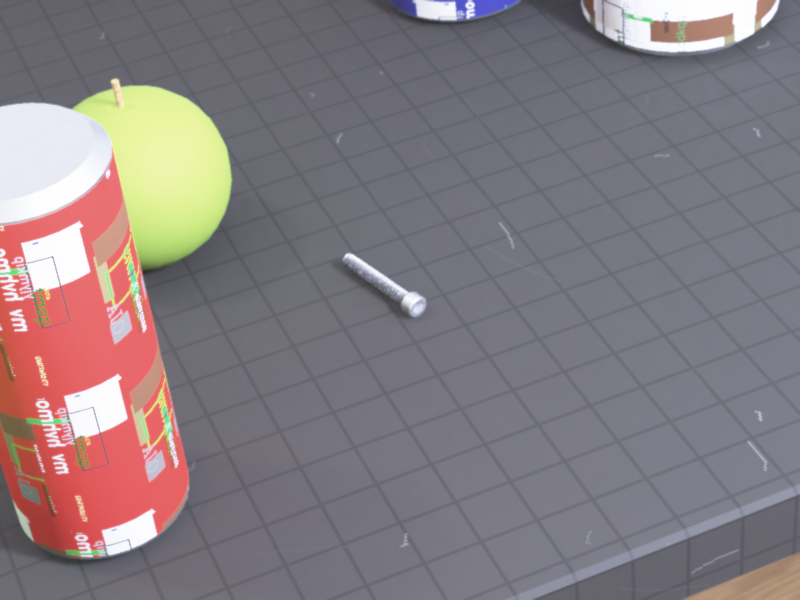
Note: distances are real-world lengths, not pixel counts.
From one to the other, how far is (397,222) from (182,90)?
13.2 centimetres

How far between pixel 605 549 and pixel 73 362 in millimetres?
163

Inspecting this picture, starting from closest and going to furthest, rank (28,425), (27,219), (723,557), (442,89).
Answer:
1. (27,219)
2. (28,425)
3. (723,557)
4. (442,89)

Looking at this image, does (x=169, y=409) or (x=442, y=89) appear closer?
(x=169, y=409)

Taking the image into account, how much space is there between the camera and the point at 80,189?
0.49 metres

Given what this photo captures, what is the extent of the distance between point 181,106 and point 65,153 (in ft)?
0.52

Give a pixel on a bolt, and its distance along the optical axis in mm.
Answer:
[388, 287], 647 mm

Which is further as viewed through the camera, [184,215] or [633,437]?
[184,215]

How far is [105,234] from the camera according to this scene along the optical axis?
503mm

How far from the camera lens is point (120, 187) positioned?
20.16 inches

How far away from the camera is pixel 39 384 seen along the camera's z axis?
51.9cm

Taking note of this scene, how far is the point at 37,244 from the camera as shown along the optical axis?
1.607 feet

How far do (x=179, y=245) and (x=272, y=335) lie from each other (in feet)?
0.15

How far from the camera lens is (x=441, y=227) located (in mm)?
679

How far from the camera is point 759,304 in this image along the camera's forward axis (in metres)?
0.63

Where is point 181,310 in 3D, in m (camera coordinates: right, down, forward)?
(-0.076, 0.004, 0.657)

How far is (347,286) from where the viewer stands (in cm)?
65.8

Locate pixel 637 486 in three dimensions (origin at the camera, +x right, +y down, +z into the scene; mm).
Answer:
(72, 56, 571)
